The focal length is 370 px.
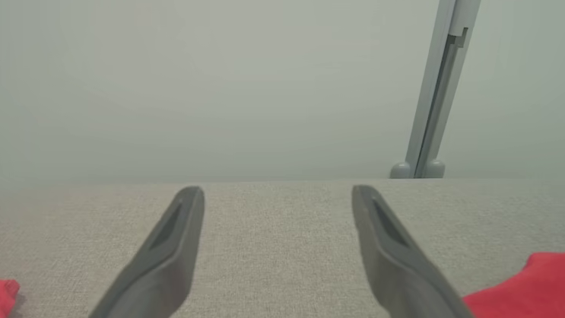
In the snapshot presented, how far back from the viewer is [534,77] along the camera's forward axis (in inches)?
27.55

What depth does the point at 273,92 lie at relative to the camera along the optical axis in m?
0.662

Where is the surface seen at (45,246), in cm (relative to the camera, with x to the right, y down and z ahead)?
(-20.9, 7.7, 32.3)

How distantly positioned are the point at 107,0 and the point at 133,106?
16.9 cm

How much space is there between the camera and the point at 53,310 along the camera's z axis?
0.258 meters

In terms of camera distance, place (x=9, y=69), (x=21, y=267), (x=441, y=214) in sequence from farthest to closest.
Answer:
(x=9, y=69), (x=441, y=214), (x=21, y=267)

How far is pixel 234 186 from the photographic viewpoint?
1.419 ft

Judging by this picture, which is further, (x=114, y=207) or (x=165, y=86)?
(x=165, y=86)

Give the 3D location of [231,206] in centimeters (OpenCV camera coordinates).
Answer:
(-5.2, 5.0, 38.6)

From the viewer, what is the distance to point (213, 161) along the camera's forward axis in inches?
27.88

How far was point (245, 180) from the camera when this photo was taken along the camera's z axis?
0.732 meters

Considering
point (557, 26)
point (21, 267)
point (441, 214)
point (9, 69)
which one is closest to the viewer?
point (21, 267)

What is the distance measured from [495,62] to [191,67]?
0.543 metres

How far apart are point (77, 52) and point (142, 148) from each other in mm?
188

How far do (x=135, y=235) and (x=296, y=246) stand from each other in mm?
145

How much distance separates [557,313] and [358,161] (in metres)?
0.536

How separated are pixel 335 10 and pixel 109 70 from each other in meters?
0.379

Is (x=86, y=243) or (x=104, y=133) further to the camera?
(x=104, y=133)

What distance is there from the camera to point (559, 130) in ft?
2.475

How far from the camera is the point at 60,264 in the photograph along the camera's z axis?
302mm

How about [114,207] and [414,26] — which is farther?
[414,26]

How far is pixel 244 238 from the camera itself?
13.14 inches

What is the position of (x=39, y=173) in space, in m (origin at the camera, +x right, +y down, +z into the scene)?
(-0.442, 0.026, 0.673)
